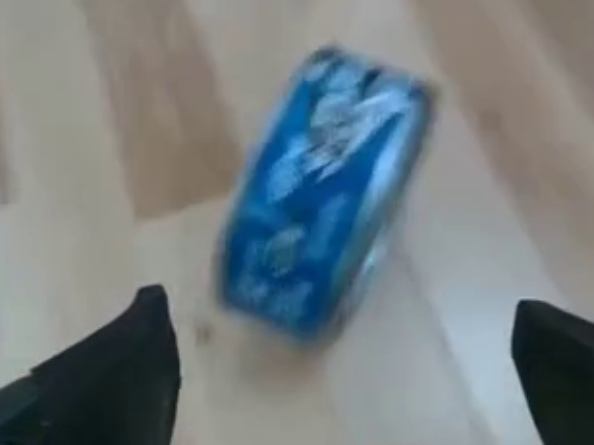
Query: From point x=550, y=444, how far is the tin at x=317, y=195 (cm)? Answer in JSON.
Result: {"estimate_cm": 8.6}
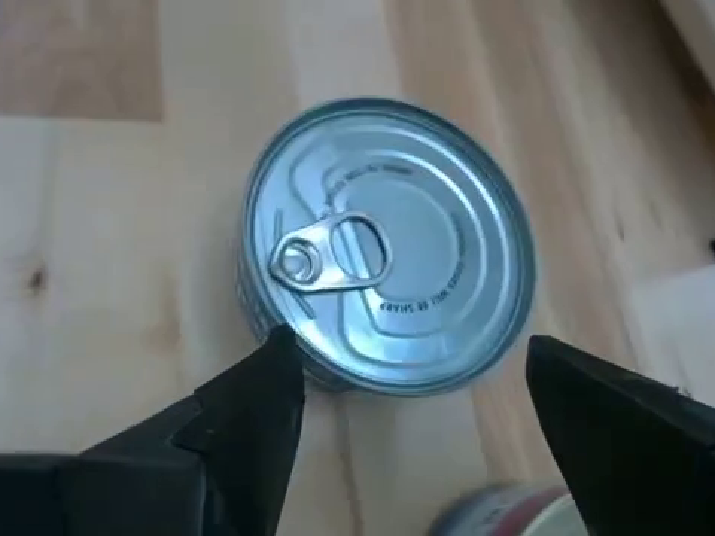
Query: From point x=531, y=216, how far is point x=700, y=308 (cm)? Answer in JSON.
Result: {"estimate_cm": 9.4}
